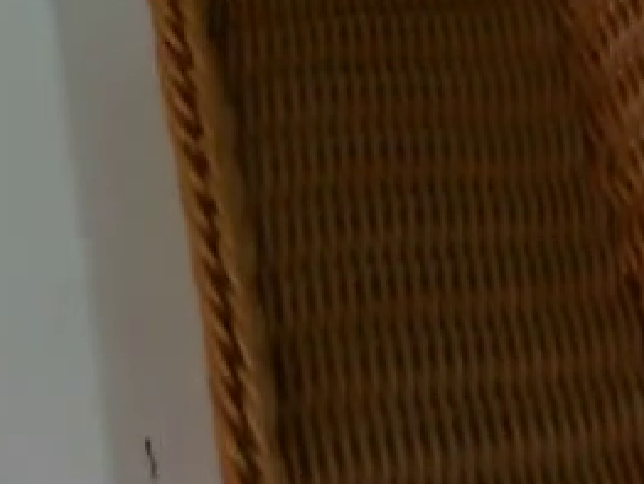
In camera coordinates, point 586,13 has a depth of 0.539 metres.
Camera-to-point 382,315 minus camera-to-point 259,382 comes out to 0.071 metres.
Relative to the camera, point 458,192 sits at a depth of 0.504 metres.
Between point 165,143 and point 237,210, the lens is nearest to point 237,210.
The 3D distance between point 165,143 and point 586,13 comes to 0.157 metres.
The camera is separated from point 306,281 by 0.480 metres.
